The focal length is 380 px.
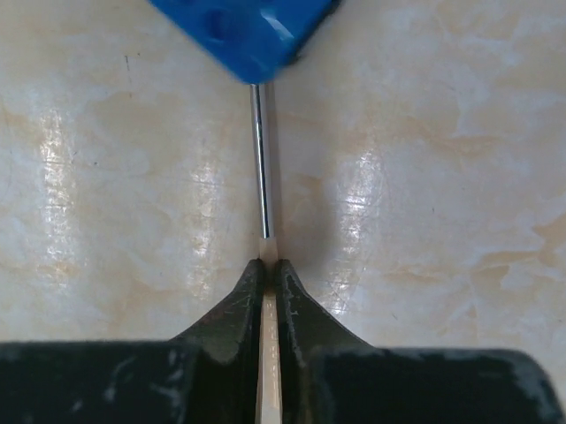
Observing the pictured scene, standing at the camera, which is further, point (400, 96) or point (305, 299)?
point (400, 96)

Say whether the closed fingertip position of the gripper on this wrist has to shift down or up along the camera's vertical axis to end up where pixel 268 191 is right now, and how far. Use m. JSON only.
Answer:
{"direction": "up", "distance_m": 0.029}

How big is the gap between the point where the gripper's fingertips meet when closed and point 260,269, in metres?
0.020

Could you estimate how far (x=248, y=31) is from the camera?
112 mm

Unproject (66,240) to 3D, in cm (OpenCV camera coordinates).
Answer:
(-8.5, 1.1, 14.9)

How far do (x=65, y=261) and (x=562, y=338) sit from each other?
20.8 cm

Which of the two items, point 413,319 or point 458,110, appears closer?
point 458,110

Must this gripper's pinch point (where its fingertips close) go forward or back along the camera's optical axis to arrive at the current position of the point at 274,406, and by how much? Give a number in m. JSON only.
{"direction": "forward", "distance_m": 0.026}

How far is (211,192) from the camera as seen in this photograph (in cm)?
14.2

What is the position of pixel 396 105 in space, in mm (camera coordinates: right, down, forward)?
(39, -36, 130)

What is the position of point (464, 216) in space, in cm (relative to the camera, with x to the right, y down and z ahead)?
(6.8, 0.2, 14.3)

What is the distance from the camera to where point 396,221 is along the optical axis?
0.144 metres

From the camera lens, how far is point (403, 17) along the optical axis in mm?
122

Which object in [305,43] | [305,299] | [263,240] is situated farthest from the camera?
[263,240]

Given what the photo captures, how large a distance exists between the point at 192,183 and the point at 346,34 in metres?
0.073

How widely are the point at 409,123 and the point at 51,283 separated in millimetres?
153

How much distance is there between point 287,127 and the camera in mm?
134

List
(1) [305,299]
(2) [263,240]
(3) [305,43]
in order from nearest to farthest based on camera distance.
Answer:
(1) [305,299]
(3) [305,43]
(2) [263,240]

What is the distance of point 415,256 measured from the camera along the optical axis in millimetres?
149

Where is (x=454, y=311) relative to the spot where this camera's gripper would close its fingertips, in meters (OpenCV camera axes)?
(0.074, 0.019, 0.007)

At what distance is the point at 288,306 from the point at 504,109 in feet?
0.331

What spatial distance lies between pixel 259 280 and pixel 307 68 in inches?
2.80

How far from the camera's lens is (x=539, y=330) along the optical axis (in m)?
0.158

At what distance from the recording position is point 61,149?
0.451 feet

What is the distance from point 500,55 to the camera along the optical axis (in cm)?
12.5

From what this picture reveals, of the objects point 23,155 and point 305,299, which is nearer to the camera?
point 305,299

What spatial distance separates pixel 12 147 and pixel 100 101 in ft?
0.127
